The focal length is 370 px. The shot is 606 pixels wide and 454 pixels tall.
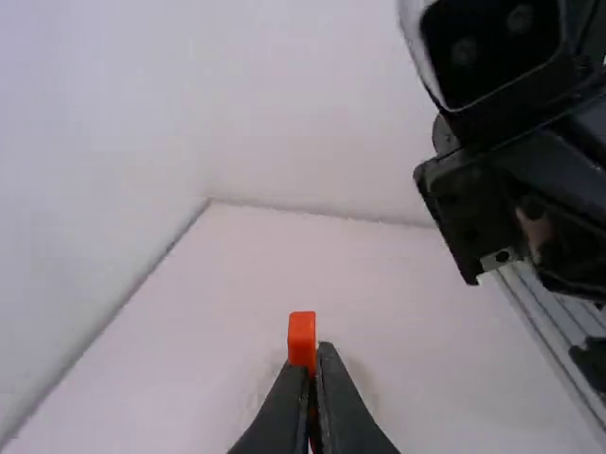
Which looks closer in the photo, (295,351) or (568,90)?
(295,351)

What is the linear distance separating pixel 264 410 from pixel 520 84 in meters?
0.142

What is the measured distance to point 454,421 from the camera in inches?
17.88

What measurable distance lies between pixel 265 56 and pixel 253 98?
3.78 inches

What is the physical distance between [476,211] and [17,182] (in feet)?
1.477

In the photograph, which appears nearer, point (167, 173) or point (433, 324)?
point (433, 324)

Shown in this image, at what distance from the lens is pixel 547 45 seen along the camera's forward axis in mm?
122

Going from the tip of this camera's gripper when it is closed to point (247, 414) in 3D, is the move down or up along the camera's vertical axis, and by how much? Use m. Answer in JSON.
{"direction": "down", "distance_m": 0.186}

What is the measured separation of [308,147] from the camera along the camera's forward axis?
2.925 ft

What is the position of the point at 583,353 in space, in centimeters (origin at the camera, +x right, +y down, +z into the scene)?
(38.4, 17.3, 51.6)

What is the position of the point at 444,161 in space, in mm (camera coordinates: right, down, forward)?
(56, -29, 155)

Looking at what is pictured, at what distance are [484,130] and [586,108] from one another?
1.33 inches

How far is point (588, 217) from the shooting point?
0.108 meters

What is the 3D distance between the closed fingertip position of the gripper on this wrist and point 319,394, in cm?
2.5

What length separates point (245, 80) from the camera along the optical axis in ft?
2.722

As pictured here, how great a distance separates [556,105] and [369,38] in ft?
2.385

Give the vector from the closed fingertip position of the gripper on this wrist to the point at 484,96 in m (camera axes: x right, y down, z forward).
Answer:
(0.062, -0.083, 0.037)

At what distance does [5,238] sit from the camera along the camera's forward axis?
380mm

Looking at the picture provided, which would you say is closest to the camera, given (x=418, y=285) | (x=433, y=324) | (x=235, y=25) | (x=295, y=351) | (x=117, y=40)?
(x=295, y=351)

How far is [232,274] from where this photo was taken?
0.694 m

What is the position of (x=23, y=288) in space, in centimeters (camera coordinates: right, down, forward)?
(-32.1, 6.4, 40.8)

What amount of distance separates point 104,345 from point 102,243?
0.147 meters

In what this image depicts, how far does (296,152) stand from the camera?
0.901 metres

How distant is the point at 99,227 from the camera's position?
0.535 meters

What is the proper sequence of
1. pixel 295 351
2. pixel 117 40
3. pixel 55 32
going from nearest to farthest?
pixel 295 351 → pixel 55 32 → pixel 117 40

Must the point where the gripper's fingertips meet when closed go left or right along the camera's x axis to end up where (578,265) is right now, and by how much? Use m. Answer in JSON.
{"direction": "right", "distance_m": 0.097}

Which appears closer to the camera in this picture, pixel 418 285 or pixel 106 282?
pixel 106 282
